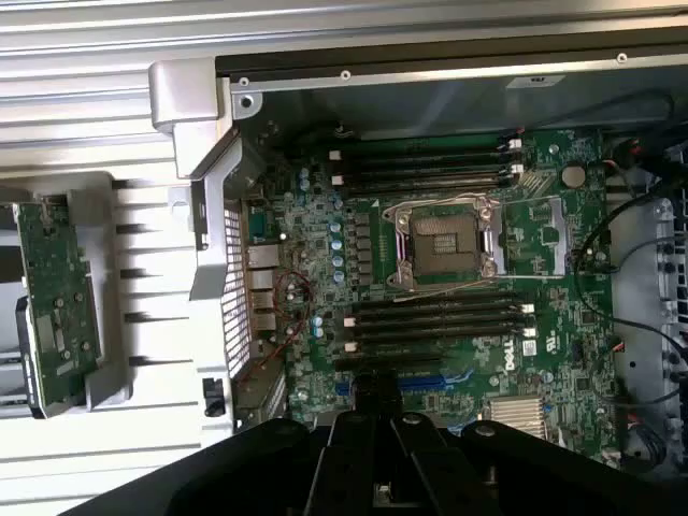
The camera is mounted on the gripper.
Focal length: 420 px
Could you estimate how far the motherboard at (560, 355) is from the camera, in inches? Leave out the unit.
14.2

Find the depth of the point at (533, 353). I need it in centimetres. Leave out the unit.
36.1

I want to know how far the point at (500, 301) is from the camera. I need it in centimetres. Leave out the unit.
35.9

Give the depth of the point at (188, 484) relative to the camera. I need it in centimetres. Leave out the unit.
7.9

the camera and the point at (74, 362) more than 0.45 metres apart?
no

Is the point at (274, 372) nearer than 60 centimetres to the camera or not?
yes

